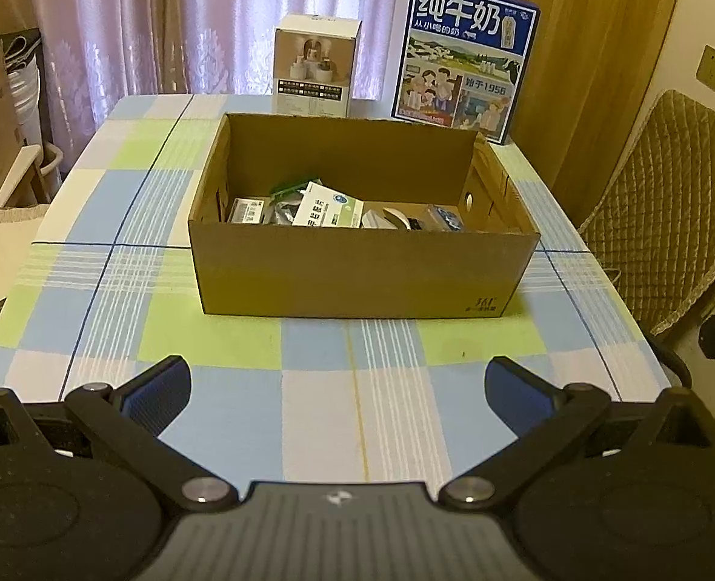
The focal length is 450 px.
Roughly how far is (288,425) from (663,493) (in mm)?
379

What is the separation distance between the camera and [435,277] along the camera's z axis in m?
0.452

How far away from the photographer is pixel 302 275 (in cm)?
43.1

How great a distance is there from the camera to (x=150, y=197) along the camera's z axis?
0.590m

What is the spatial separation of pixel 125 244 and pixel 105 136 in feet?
1.045

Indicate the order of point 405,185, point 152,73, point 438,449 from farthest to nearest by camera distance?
point 152,73 > point 405,185 > point 438,449

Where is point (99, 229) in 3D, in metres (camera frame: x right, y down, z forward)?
(-0.349, -0.077, 0.534)

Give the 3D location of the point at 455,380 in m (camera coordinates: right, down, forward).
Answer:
(0.102, 0.095, 0.459)

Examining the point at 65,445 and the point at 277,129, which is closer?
the point at 65,445

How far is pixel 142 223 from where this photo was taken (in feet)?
1.806

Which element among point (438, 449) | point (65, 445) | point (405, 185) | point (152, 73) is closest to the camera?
point (65, 445)

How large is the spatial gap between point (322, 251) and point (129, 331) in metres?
0.227

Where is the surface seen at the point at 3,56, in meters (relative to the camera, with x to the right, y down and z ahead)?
(-1.162, -0.740, 0.982)

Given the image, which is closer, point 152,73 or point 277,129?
point 277,129

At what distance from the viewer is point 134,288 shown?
477 millimetres

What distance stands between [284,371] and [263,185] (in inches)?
10.45

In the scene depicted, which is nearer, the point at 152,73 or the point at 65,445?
the point at 65,445

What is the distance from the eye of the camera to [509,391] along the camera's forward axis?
11.9 cm

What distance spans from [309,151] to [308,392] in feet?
0.997

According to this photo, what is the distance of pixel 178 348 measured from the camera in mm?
436

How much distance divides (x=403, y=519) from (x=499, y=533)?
0.013m

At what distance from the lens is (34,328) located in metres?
0.416

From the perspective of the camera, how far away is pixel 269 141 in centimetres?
54.0
